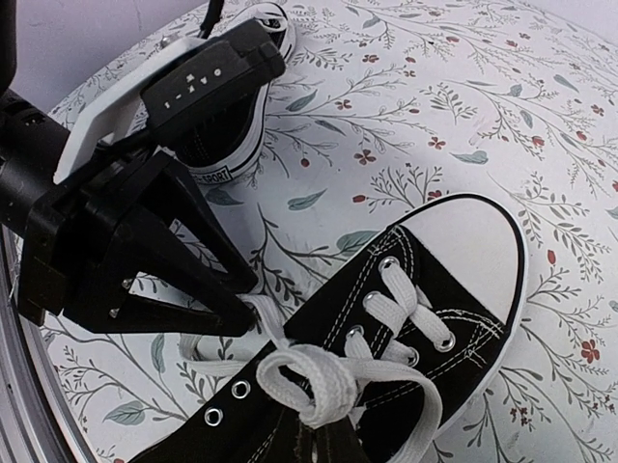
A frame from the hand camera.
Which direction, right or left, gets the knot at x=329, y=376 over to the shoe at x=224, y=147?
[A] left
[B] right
A
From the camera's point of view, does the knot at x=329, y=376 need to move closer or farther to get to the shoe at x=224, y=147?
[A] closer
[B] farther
B
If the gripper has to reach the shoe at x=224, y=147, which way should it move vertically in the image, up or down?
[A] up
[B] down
A
